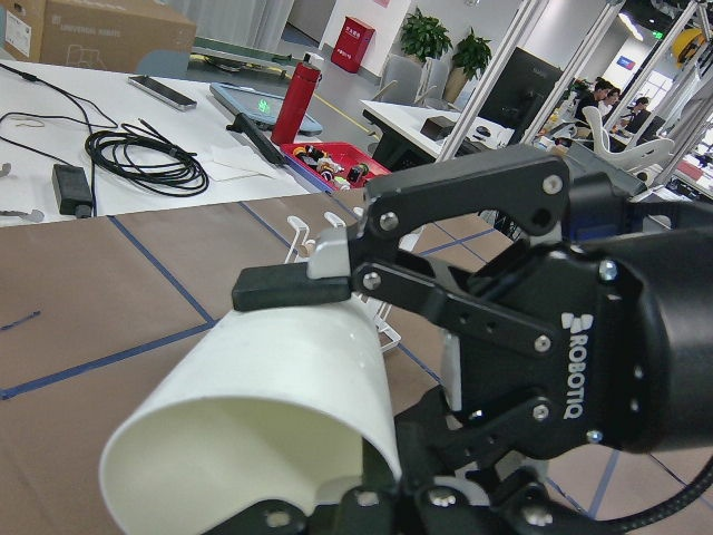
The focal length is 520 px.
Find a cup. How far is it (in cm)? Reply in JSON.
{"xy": [265, 412], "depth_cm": 18.8}
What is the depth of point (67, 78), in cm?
117.5
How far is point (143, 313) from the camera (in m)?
0.601
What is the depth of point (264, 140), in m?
1.299
